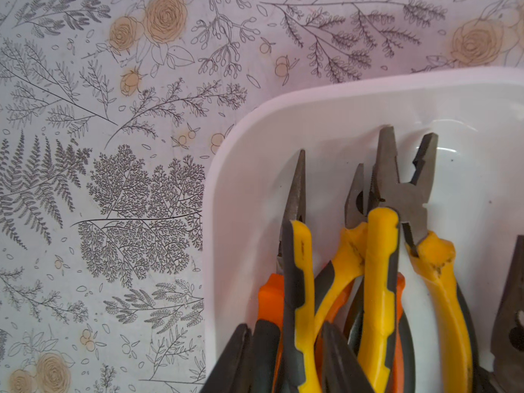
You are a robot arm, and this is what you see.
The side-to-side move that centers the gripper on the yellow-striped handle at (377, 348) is 0.037 m to the right.
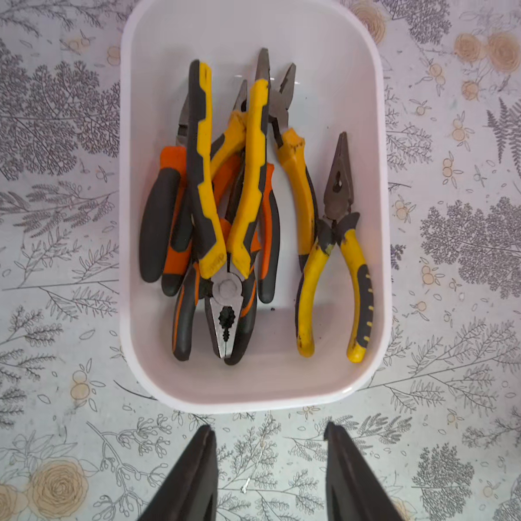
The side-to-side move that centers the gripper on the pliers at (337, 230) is 0.041 m to the right.
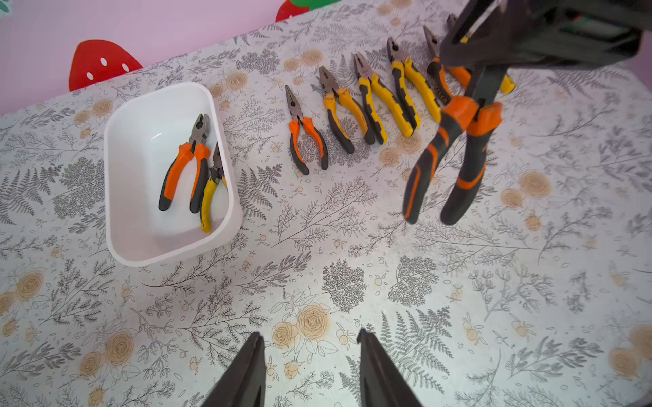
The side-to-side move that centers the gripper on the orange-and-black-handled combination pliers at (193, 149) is 0.195 m to the left.
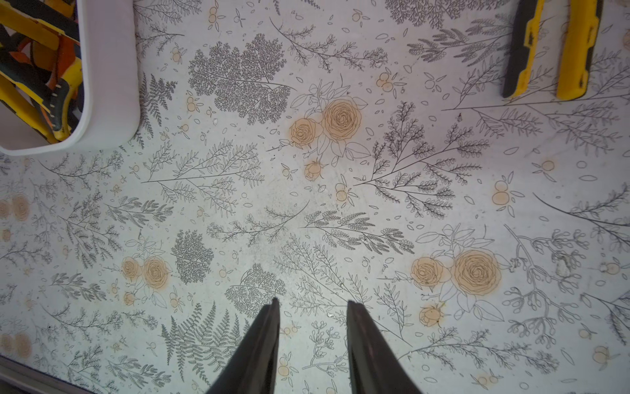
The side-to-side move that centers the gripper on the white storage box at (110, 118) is 0.231 m to the left.
